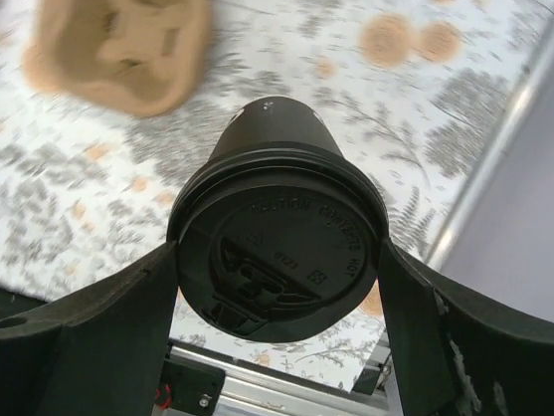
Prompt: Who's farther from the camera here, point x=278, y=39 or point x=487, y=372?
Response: It's point x=278, y=39.

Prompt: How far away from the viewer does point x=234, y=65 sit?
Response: The depth is 31.8 cm.

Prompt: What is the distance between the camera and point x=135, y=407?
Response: 10.2 cm from the camera.

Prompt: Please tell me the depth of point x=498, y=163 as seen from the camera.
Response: 34.7 cm from the camera.

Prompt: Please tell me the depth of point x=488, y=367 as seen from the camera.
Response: I'd estimate 6.7 cm.

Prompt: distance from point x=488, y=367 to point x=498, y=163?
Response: It comes to 33.1 cm.

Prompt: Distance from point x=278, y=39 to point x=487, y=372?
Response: Best guess: 29.3 cm.

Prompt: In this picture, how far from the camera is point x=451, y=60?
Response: Estimated at 30.6 cm.

